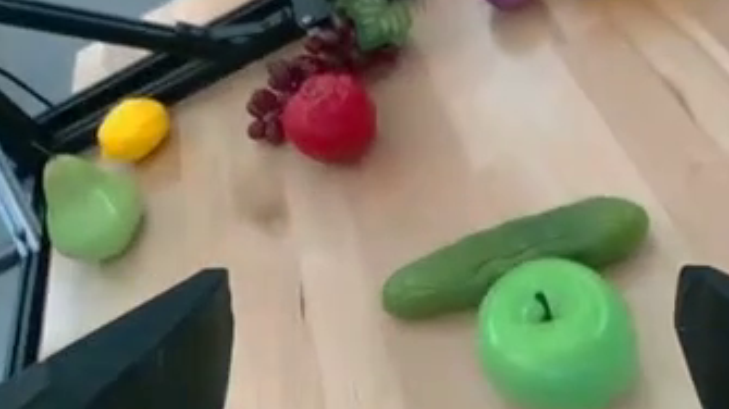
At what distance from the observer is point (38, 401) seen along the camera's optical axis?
66 mm

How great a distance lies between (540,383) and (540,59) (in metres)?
0.283

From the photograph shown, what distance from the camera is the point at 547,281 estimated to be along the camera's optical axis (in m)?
0.355

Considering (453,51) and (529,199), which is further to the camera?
(453,51)

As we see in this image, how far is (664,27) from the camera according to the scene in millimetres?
495

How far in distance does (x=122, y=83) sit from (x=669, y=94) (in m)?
0.528

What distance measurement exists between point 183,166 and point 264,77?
0.113 metres

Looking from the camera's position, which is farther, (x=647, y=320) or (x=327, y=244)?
(x=327, y=244)

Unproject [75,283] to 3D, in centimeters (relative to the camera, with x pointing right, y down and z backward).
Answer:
(-24.4, 6.6, -60.8)

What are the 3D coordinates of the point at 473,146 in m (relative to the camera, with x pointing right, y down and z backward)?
(0.080, -0.042, -0.509)

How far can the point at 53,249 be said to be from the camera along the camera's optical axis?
651 mm

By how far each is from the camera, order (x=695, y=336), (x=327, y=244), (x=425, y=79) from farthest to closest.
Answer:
(x=425, y=79) → (x=327, y=244) → (x=695, y=336)

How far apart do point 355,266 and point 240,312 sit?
9.2 centimetres

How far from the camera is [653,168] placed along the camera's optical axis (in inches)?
17.10

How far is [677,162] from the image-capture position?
430mm

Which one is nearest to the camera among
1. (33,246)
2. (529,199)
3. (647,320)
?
(647,320)

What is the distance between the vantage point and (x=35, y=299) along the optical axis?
2.028 feet

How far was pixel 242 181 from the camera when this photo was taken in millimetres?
592

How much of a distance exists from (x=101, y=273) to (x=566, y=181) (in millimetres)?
388

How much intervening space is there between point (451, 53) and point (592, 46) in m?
0.116

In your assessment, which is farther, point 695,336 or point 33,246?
point 33,246

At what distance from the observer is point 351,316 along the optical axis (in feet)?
1.542

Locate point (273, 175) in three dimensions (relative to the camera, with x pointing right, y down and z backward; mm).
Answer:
(-74, -25, -582)
